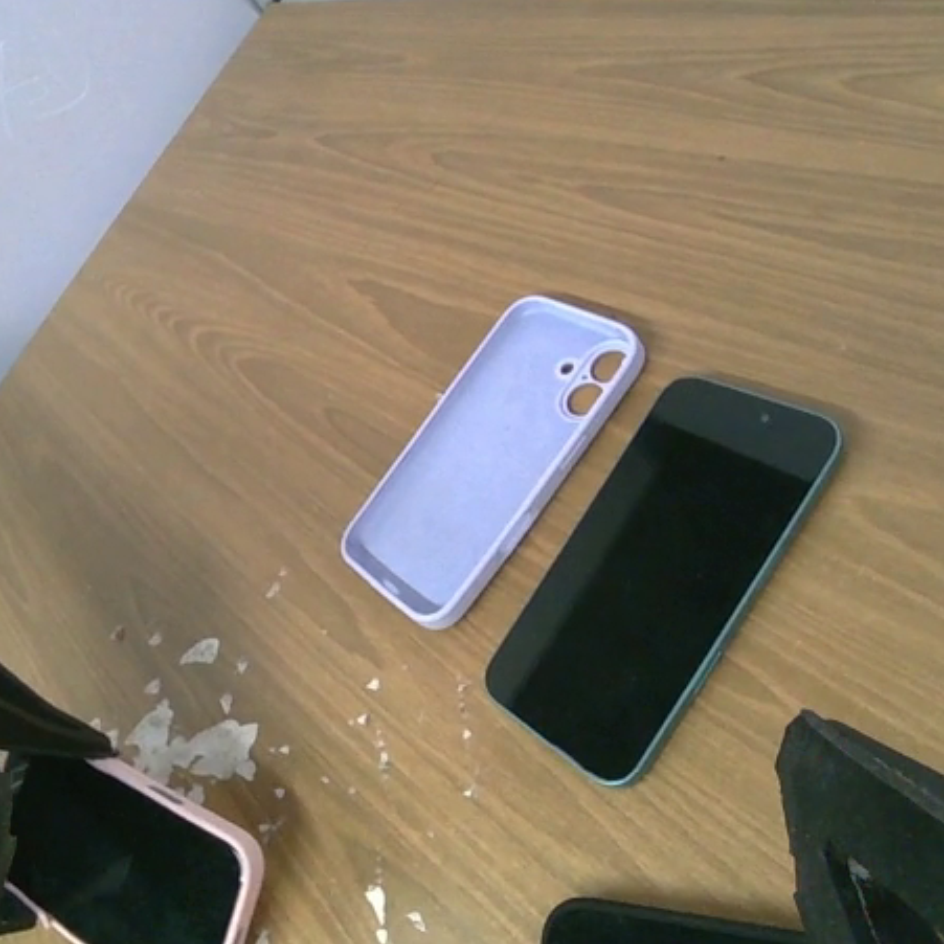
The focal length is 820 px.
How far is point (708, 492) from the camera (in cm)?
29.2
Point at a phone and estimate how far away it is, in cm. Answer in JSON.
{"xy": [622, 633], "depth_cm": 28.9}
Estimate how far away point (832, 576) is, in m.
0.264
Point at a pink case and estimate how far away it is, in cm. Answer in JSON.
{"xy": [250, 852], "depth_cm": 32.5}
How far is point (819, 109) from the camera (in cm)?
34.3
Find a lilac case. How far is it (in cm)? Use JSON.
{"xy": [501, 436], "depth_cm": 36.1}
